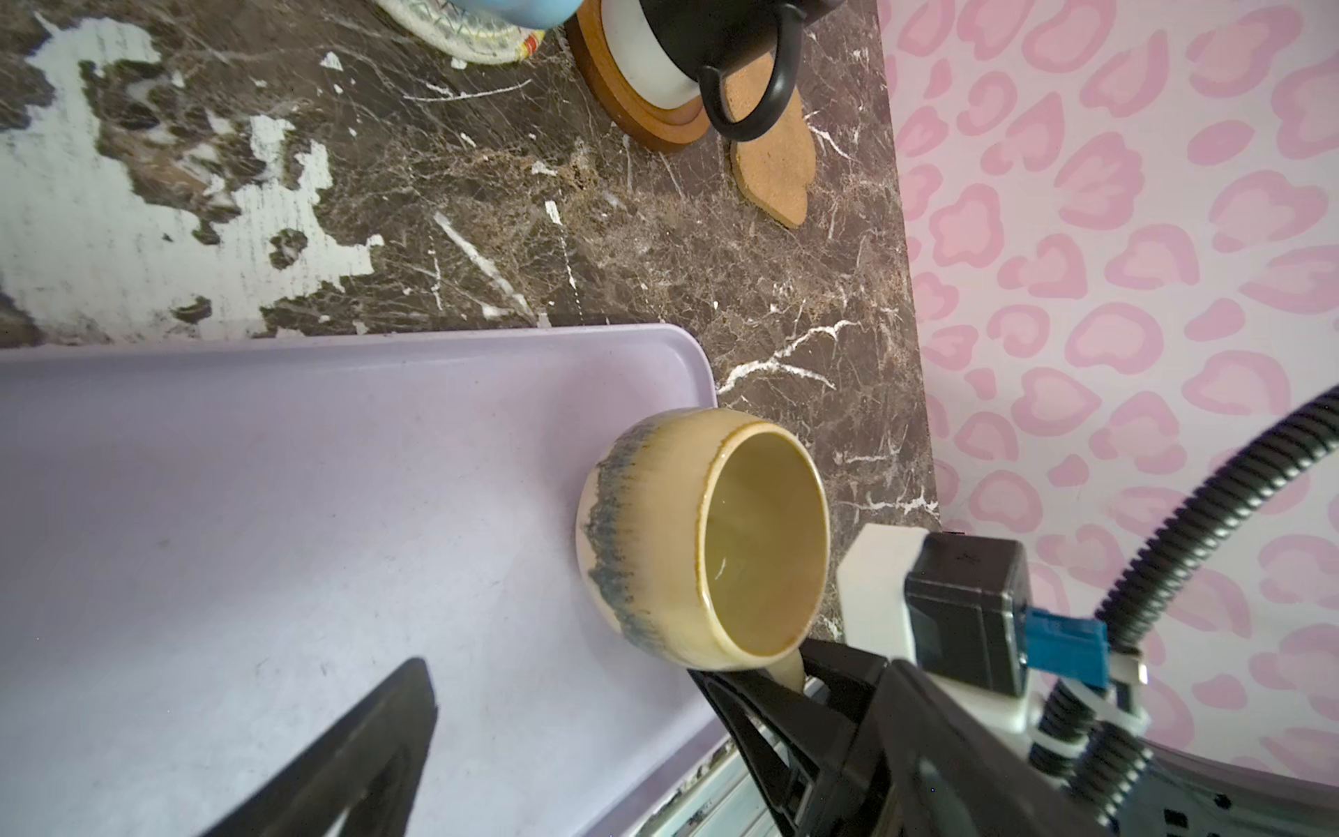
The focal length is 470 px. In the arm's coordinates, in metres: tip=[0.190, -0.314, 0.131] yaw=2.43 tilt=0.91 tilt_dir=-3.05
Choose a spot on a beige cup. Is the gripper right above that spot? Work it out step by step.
Beige cup: pixel (699, 521)
Spot straight below the gripper: (439, 594)
Error right in the picture ≈ 0.057 m
Error up in the picture ≈ 0.026 m
Picture right, in the arm's axes = (cos(yaw), sin(yaw)) = (cos(2.43), sin(2.43)) = (-0.757, 0.653)
Picture up, in the arm's axes = (-sin(yaw), cos(yaw)) = (-0.653, -0.757)
Move = error right × picture right + error up × picture up = 0.057 × (-0.757, 0.653) + 0.026 × (-0.653, -0.757) = (-0.060, 0.018) m
Target = tip + move = (0.190, -0.314) + (-0.060, 0.018) = (0.130, -0.296) m
Distance to move = √((-0.060)² + 0.018²) = 0.063 m
Lined up (within 0.02 m)? 0.063 ≥ 0.02, so no
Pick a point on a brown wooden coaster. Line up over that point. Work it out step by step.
Brown wooden coaster: pixel (662, 129)
Spot straight below the gripper: (439, 594)
Error right in the picture ≈ 0.106 m
Error up in the picture ≈ 0.230 m
Picture right, in the arm's axes = (cos(yaw), sin(yaw)) = (cos(2.43), sin(2.43)) = (-0.757, 0.653)
Picture up, in the arm's axes = (-sin(yaw), cos(yaw)) = (-0.653, -0.757)
Move = error right × picture right + error up × picture up = 0.106 × (-0.757, 0.653) + 0.230 × (-0.653, -0.757) = (-0.230, -0.105) m
Target = tip + move = (0.190, -0.314) + (-0.230, -0.105) = (-0.040, -0.419) m
Distance to move = √((-0.230)² + (-0.105)²) = 0.253 m
Lined up to begin with (within 0.02 m)? 0.253 ≥ 0.02, so no
